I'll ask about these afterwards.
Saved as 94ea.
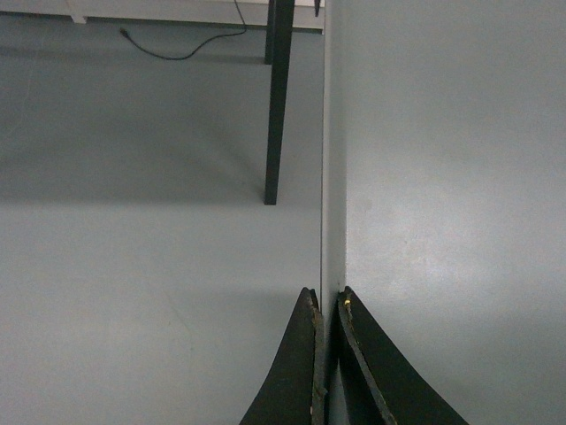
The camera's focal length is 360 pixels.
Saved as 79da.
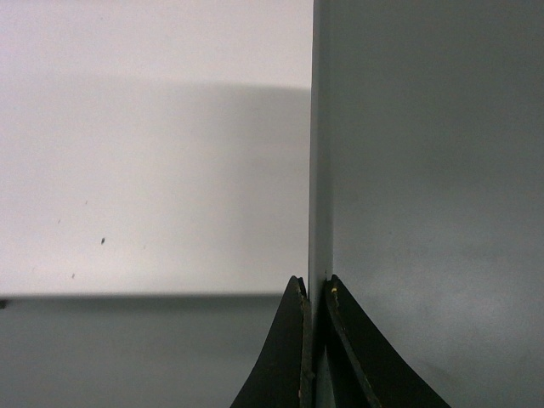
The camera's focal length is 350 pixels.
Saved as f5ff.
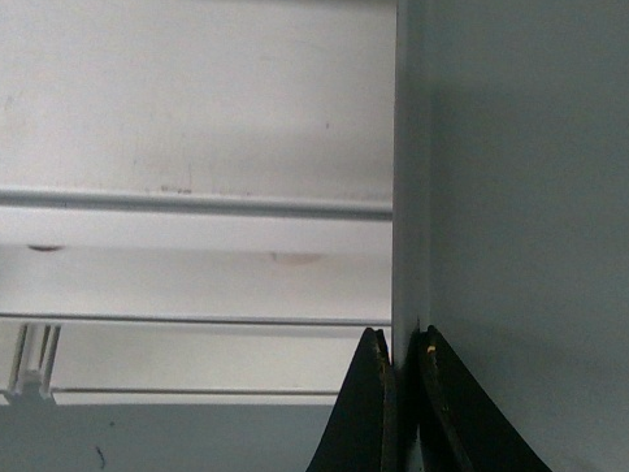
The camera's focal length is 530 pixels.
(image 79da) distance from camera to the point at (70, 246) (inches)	9.3
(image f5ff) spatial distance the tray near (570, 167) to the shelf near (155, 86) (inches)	9.2
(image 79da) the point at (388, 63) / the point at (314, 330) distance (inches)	4.0
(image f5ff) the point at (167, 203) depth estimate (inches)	10.4
